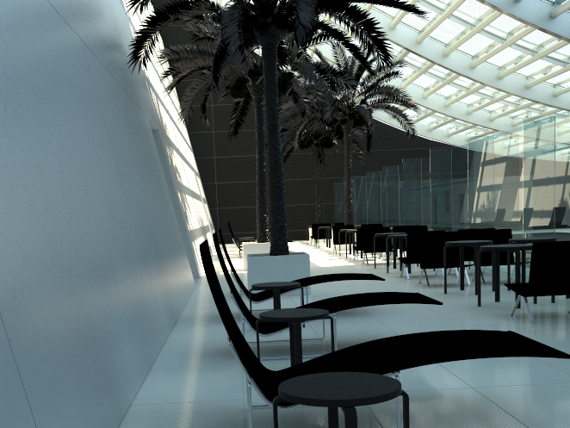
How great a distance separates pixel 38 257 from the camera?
3.94m

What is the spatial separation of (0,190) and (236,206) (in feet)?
110

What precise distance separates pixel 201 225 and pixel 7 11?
18.8 metres

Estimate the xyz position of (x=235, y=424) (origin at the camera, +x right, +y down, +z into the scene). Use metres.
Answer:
(-0.31, 1.31, 4.56)

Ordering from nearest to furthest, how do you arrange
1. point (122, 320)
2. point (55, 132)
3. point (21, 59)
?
point (21, 59), point (55, 132), point (122, 320)

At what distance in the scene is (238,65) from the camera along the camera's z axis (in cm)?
1088

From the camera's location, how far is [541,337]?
729 cm

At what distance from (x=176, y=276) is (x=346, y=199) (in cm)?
1547

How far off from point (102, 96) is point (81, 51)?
71 centimetres

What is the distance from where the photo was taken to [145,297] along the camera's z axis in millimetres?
7338

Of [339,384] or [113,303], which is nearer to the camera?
[339,384]

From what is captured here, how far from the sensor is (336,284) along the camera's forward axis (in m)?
13.5

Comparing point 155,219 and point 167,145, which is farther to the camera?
point 167,145

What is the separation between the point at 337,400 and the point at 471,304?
729 cm

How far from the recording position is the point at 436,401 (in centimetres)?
495

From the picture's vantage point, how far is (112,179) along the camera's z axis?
7.45 m

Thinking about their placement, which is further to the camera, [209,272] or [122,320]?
[122,320]

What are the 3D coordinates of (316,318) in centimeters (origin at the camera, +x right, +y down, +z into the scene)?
(24, 80, 571)

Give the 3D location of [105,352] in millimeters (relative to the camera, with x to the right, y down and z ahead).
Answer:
(-1186, 911, 4853)

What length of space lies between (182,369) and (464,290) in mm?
6490

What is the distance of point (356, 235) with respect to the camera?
19.7 meters

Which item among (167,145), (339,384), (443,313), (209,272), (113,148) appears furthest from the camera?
(167,145)

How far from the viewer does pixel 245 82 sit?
58.6 feet
